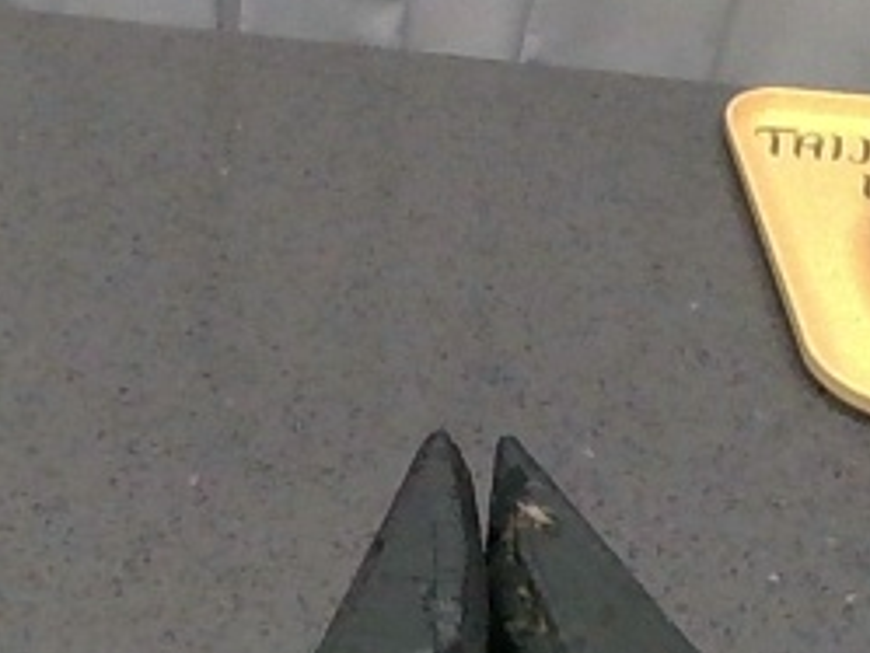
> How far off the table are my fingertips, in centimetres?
I'd estimate 24.6 centimetres.
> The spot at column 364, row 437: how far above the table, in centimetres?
Its height is 0.0 centimetres.
